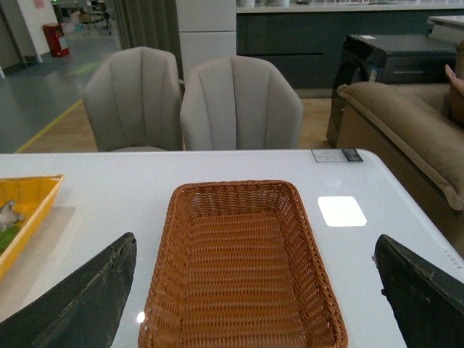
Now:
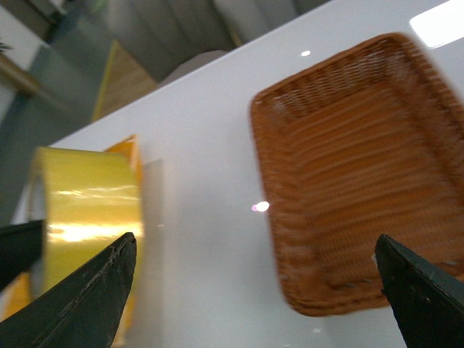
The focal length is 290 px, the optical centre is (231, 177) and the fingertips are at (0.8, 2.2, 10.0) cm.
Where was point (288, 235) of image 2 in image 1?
[163, 298]
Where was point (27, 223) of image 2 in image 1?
out of view
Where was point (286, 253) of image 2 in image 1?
[155, 310]
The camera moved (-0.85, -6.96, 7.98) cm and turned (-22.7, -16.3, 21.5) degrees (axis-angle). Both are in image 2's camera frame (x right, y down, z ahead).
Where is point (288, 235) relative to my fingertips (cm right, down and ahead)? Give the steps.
In image 1: (163, 298)
Lens distortion: small
Without the rotation = (163, 298) rotated by (22.7, 16.3, -21.5) degrees = (272, 178)
Shift in y = 178 - 235 = -57 px
Pixels from centre = 178 - 177 = 1 px
Depth = (focal length × move down - pixels from centre × move ahead) / shift = (290 × (-6.96) - 1 × 7.98) / (-57) = (-2018.4 - 7.98) / (-57) = -2026.38 / (-57) = 35.6 cm
Right of the camera ≈ 6.9 cm
Down from the camera ≈ 7.3 cm
From the fingertips = (right, down, depth) - fingertips = (6.9, 7.3, 35.6) - (0.8, 2.2, 10.0) = (6.1, 5.1, 25.6) cm
Between the fingers? no
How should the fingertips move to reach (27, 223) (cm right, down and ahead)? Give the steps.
In image 1: out of view, so can't triangulate
Estimated depth ≈ 19.5 cm
Right of the camera ≈ -14.0 cm
Down from the camera ≈ 3.2 cm
From the fingertips = (right, down, depth) - fingertips = (-14.0, 3.2, 19.5) - (0.8, 2.2, 10.0) = (-14.8, 1.0, 9.5) cm
Between the fingers? no
